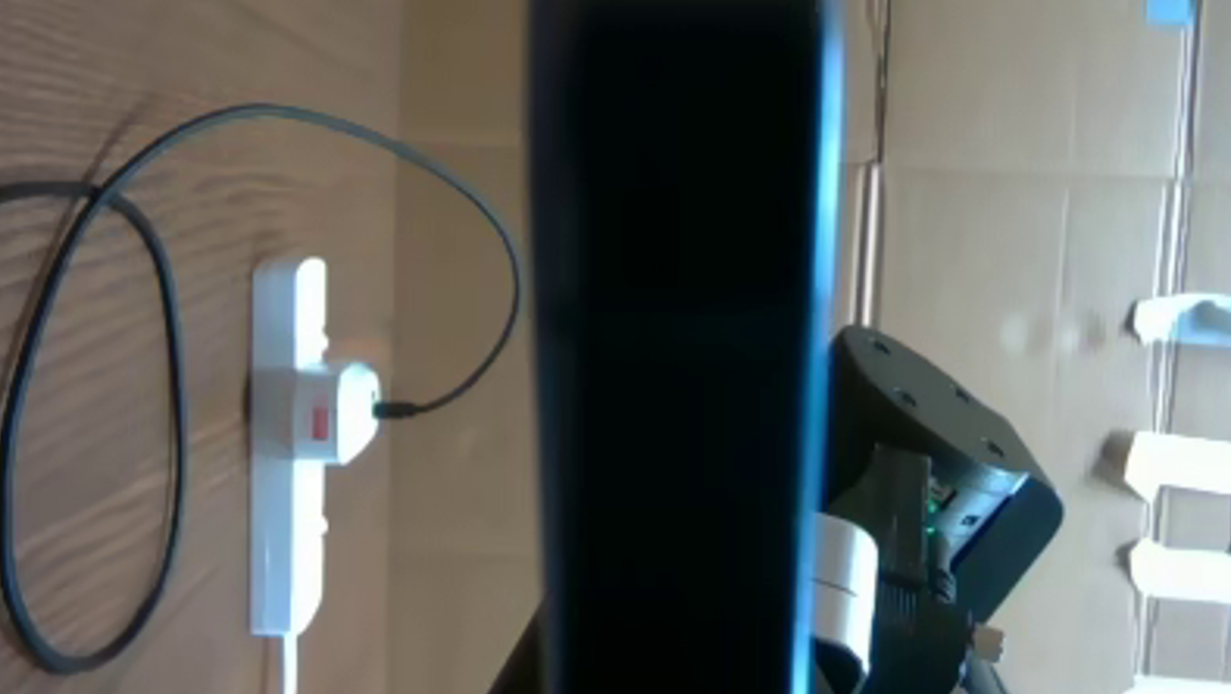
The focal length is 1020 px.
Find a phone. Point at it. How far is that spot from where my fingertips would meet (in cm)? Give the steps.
Where the fingertips would meet: at (670, 612), depth ≈ 9.5 cm
Phone: at (679, 251), depth ≈ 4.9 cm
Forward = object depth − fingertip depth = 4.9 − 9.5 = -4.6 cm
Right of the fingertips ≈ 0.1 cm
Down from the fingertips ≈ -3.4 cm
Total distance = √(forward² + right² + down²) = √((-4.6)² + 0.1² + (-3.4)²) = 5.7 cm
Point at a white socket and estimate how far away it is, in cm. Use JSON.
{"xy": [307, 445], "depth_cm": 53.2}
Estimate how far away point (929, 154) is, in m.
0.961
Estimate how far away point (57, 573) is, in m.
0.344
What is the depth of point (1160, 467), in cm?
100.4
